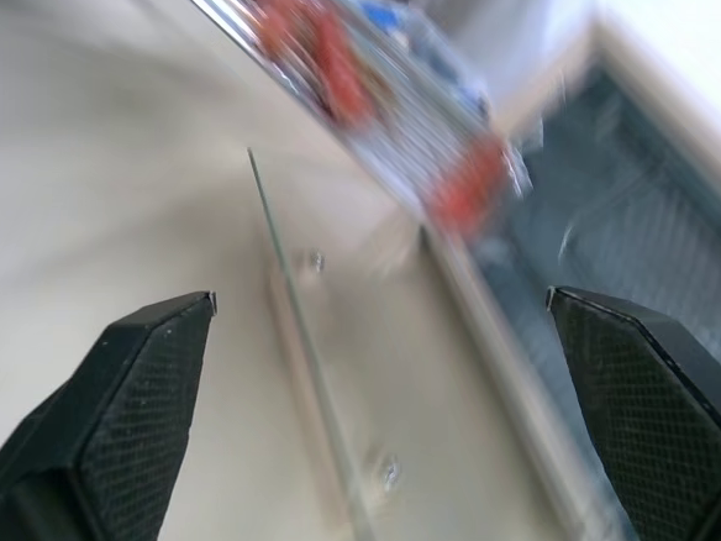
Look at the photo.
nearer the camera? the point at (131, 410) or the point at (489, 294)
point at (131, 410)
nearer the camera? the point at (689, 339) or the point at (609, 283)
point at (689, 339)
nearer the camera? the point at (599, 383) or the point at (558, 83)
point at (599, 383)
